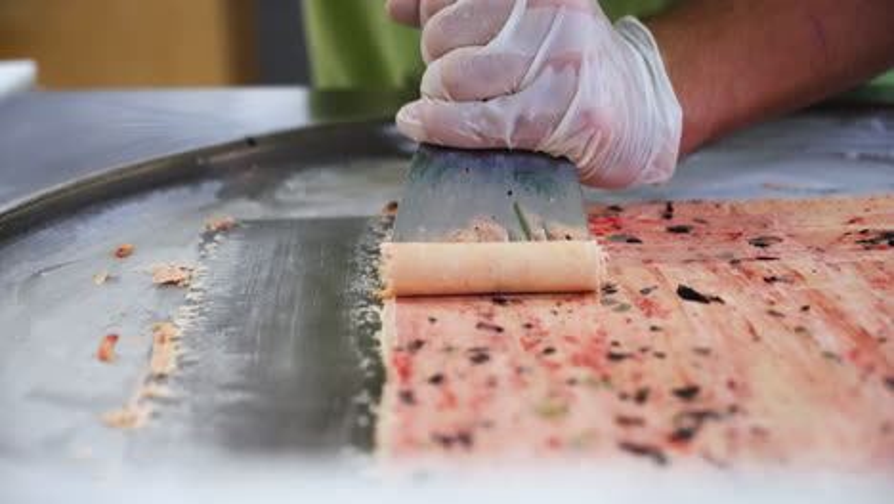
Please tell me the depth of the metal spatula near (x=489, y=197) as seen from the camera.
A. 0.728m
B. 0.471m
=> A
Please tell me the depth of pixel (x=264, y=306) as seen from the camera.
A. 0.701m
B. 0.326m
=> A
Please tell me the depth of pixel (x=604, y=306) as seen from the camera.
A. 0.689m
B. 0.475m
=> A
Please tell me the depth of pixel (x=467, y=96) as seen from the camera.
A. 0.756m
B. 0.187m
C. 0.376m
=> A
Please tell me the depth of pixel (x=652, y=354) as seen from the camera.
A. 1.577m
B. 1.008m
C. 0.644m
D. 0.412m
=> C
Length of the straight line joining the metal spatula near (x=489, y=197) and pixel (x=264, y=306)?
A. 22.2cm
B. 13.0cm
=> B
